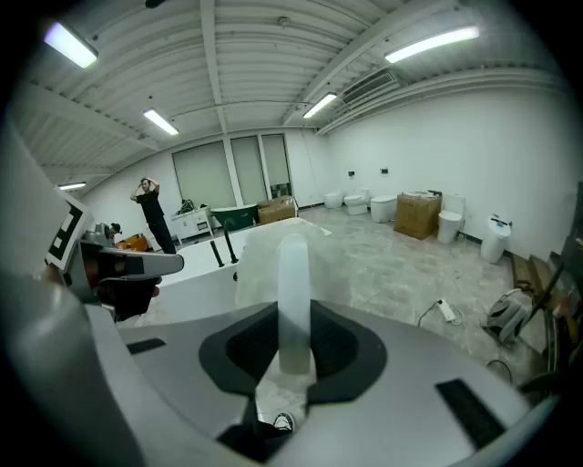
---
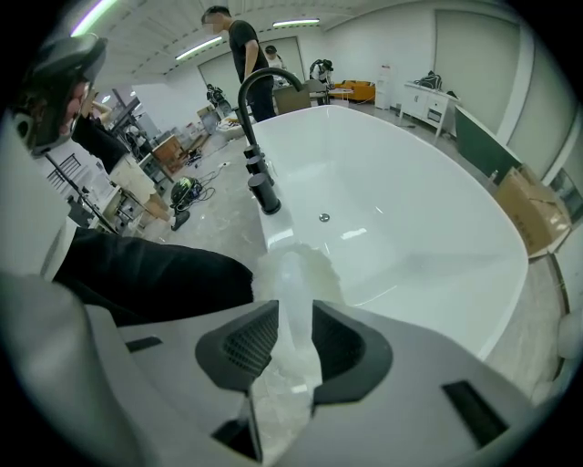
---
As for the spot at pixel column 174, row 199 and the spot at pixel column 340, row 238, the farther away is the spot at pixel column 174, row 199.
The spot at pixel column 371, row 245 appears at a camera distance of two feet.
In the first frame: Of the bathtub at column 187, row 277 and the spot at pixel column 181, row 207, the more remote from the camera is the spot at pixel column 181, row 207.
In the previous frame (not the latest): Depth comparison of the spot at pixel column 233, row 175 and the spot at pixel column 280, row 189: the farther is the spot at pixel column 280, row 189.
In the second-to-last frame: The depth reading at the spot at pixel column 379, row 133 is eight feet.
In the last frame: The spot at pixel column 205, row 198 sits five feet from the camera.
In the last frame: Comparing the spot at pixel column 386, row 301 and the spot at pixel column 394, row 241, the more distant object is the spot at pixel column 394, row 241.
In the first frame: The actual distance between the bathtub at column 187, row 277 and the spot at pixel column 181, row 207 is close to eleven feet.
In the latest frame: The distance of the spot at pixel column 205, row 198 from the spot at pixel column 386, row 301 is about six feet.
